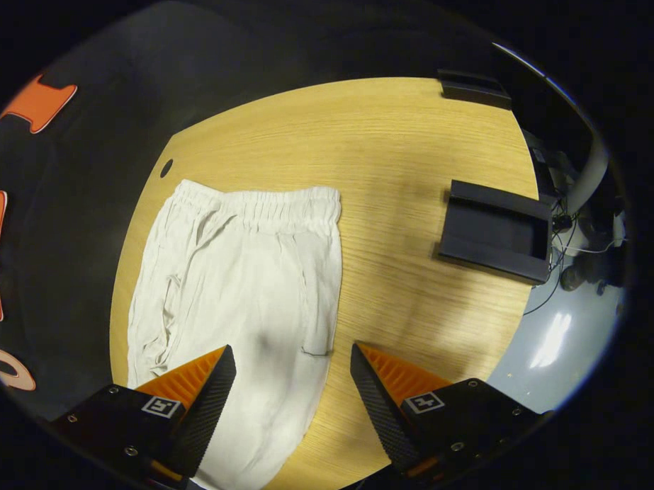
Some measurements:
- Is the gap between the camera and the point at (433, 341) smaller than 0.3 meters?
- yes
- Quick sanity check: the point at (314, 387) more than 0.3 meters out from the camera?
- no
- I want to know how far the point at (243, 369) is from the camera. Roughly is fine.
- ~0.17 meters
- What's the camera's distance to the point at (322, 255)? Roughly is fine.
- ~0.17 meters
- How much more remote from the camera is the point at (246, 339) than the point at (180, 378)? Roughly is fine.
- ~0.10 meters
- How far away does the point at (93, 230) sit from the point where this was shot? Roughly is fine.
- ~0.35 meters
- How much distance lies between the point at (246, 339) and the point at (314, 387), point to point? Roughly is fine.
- ~0.08 meters
